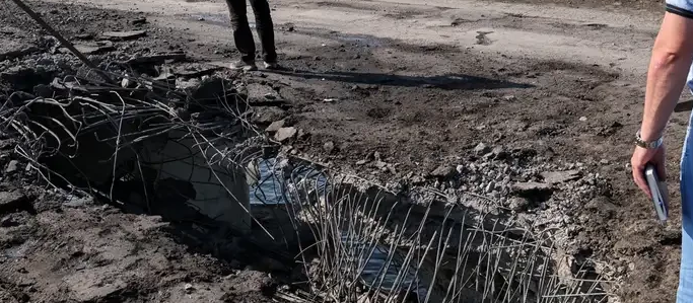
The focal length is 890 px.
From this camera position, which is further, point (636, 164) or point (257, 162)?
point (257, 162)

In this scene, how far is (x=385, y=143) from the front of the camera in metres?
6.14

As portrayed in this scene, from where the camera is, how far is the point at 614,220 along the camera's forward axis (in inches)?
192

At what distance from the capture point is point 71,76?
7.31 m

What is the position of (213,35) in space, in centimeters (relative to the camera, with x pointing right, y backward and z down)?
(-140, -941, -122)

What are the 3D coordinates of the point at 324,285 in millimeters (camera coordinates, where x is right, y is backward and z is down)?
(-115, -4660, 693)

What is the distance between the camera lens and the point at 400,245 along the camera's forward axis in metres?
5.68

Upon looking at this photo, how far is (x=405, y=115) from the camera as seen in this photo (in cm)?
664

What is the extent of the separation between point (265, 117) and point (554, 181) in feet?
8.01

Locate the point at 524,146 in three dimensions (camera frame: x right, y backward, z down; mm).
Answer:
(1157, -5790, -33)

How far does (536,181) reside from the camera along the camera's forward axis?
5.43 m

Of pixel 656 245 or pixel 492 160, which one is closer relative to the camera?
pixel 656 245

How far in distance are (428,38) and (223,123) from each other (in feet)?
9.81

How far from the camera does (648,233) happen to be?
461 centimetres

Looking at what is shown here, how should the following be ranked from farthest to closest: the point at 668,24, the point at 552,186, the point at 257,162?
1. the point at 257,162
2. the point at 552,186
3. the point at 668,24

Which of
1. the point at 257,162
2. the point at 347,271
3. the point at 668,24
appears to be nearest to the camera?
the point at 668,24

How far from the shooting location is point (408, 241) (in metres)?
5.47

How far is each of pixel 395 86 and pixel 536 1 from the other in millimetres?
4463

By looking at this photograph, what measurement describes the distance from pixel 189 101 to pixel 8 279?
10.5 feet

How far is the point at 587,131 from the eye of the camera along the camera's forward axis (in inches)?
233

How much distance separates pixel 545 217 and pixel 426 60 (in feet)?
10.4

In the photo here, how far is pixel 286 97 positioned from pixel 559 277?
3.12 metres

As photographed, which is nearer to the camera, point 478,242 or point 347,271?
point 347,271
